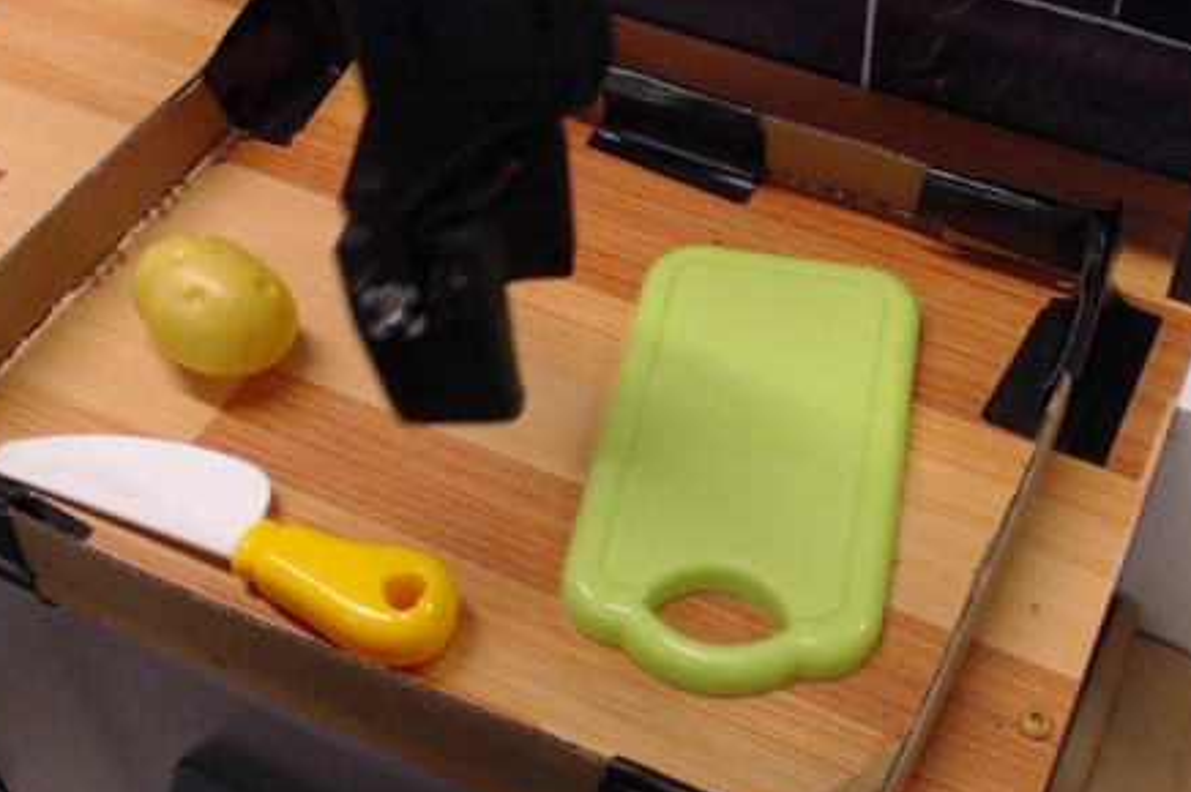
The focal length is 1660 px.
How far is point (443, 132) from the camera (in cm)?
31.2
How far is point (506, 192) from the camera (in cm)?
38.0
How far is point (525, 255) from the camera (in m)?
0.389
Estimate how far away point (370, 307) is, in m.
0.318
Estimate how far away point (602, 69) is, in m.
0.327
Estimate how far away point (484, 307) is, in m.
0.315
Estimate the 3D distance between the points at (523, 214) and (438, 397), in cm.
5.9
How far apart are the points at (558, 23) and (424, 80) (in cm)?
3.0
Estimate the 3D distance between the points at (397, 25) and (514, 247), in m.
0.087
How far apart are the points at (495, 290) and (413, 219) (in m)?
0.022
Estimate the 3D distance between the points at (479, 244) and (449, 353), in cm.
3.4
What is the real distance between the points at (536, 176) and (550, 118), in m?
0.014
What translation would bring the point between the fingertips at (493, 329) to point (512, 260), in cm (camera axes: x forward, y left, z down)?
2.2, -0.2, -1.5
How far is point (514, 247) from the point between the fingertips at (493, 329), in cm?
2.7
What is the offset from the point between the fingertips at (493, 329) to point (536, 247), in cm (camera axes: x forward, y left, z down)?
1.9, -0.8, -1.8
